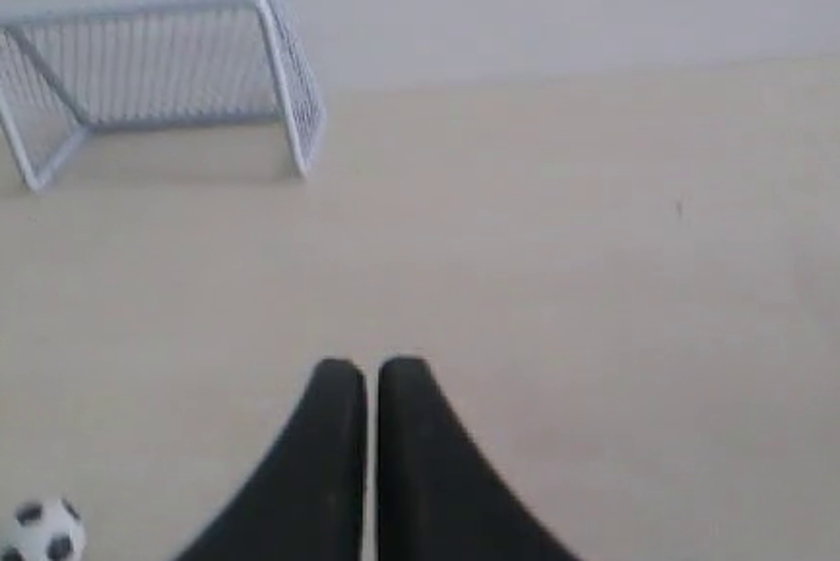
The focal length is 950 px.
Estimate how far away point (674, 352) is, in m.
0.456
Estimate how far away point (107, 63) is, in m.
0.730
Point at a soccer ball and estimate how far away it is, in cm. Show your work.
Position in the image: (45, 538)
Edge pixels: (7, 535), (81, 557)
Size in pixels = √((81 - 7)² + (557 - 535)²) = 77 px
True size ≈ 3.0 cm
Distance from the camera = focal length · true size / size in pixels = 950 · 3.0 / 77 = 37.0 cm
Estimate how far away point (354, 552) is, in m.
0.079
